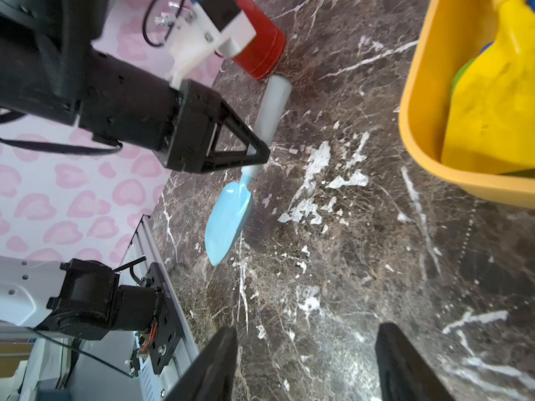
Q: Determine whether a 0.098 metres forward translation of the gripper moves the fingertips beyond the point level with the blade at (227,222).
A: no
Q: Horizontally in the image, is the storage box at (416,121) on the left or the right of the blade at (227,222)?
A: right
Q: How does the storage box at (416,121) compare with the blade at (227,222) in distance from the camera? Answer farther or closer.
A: closer
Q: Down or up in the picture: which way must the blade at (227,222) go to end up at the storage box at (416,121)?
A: up
